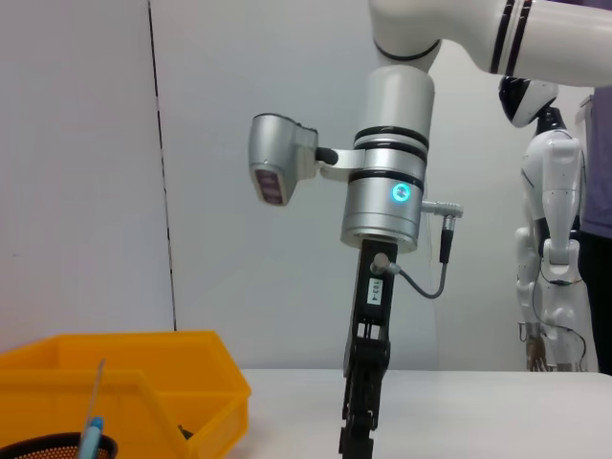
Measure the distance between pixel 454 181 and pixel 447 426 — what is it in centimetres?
197.1

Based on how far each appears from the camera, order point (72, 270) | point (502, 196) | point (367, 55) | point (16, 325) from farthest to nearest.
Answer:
point (502, 196) → point (367, 55) → point (72, 270) → point (16, 325)

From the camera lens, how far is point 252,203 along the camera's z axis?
2.857 ft

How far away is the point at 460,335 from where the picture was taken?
98.41 inches

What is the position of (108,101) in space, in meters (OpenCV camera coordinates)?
(-0.248, -0.169, 0.762)

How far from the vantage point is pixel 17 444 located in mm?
363

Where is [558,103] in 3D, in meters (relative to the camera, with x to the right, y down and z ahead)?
(1.051, -0.520, 2.383)

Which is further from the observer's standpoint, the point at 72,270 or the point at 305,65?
the point at 305,65

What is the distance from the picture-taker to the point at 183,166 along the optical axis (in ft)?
2.900

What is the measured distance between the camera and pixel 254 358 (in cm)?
89.2

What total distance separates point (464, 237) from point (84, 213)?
6.588ft

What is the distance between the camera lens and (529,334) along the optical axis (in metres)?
2.246

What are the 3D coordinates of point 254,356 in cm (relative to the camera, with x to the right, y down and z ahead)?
(-6.8, 19.0, 89.2)

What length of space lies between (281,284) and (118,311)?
23.9 cm

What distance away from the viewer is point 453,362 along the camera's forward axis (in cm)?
251.6

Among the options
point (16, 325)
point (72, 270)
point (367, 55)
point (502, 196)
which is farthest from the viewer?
point (502, 196)

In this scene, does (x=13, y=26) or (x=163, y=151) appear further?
(x=163, y=151)

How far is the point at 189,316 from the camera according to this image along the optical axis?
2.963 ft

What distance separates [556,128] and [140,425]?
1885 millimetres

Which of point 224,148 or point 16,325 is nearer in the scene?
point 16,325

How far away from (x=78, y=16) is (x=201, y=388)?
0.466 metres

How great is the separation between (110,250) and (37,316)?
0.152 meters

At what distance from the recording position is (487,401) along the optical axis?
670mm
